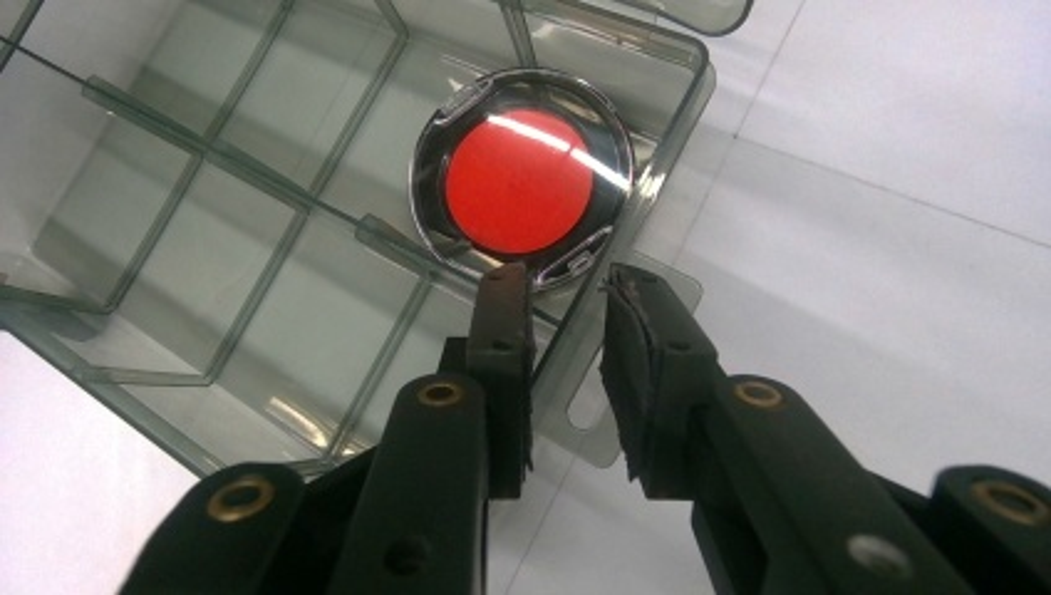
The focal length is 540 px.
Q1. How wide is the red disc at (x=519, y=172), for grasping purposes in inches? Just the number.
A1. 1.5

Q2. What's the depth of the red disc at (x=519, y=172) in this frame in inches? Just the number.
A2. 5.6

